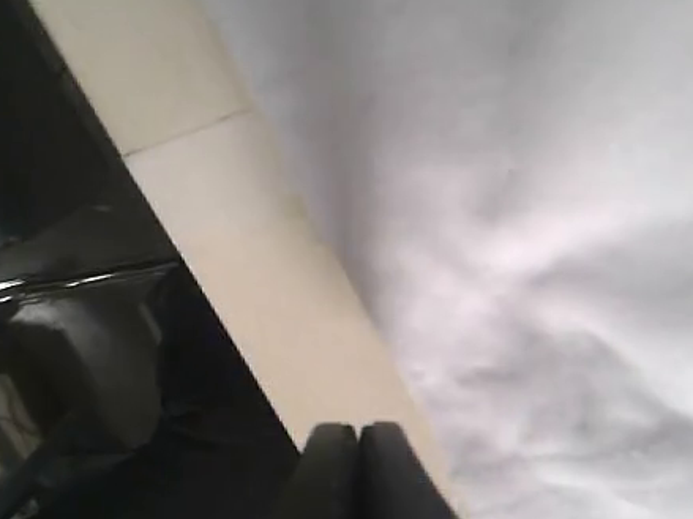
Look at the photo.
I need the actual distance from the spot at (313,234) to the spot at (305,13), not the on-screen one. It's about 0.048 metres.
For this image, is the camera closer to the spot at (599,492) or not, when compared with the spot at (305,13)? No.
Camera distance of the spot at (212,218)? 0.168 metres, roughly.
Tell me how far it is between the spot at (599,492) and the spot at (333,115). approx 0.100 metres
Pick the farther one: the spot at (390,357) or the spot at (337,101). The spot at (390,357), I'd say.
Estimate the distance between the camera and the spot at (333,115). It's 0.135 metres away.
How far is the spot at (313,234) from me, looking through this camera? 0.158 metres.
